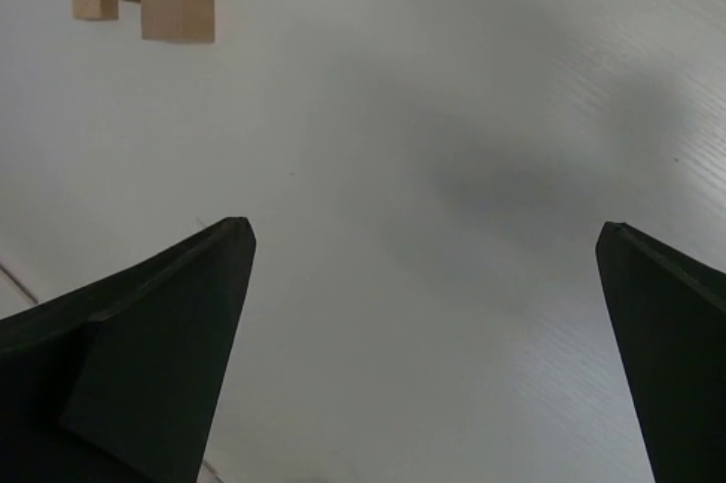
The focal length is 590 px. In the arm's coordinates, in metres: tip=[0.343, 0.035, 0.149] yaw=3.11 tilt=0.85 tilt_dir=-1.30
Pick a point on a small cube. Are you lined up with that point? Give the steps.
Small cube: at (176, 12)
Where the gripper would land if lowered vertically: (524, 182)
Gap right in the picture ≈ -0.195 m
Gap up in the picture ≈ 0.096 m
Picture right, in the arm's axes = (cos(yaw), sin(yaw)) = (cos(3.11), sin(3.11)) = (-1.000, 0.032)
Picture up, in the arm's axes = (-sin(yaw), cos(yaw)) = (-0.032, -1.000)
Move = gap right × picture right + gap up × picture up = -0.195 × (-1.000, 0.032) + 0.096 × (-0.032, -1.000) = (0.192, -0.102) m
New position = tip + move = (0.343, 0.035) + (0.192, -0.102) = (0.535, -0.067) m
Distance to move = √(0.192² + (-0.102)²) = 0.217 m
Lined up (within 0.02 m)? 0.217 ≥ 0.02, so no
